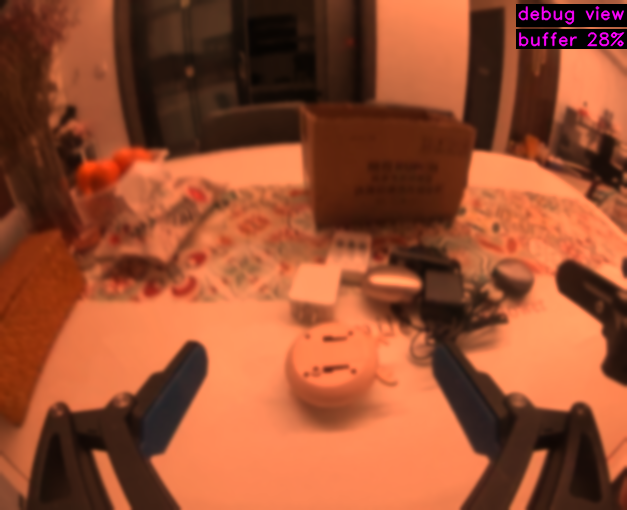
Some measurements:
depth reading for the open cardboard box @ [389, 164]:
32 cm.
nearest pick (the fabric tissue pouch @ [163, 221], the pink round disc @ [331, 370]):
The pink round disc.
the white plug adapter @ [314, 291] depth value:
25 cm.
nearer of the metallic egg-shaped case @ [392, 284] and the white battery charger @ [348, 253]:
The metallic egg-shaped case.
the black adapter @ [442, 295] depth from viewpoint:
23 cm.
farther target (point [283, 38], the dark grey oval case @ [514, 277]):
Point [283, 38].
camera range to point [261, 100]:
159 cm.
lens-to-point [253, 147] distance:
73 cm.
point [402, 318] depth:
25 cm.
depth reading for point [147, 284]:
30 cm.
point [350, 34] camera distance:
125 cm.
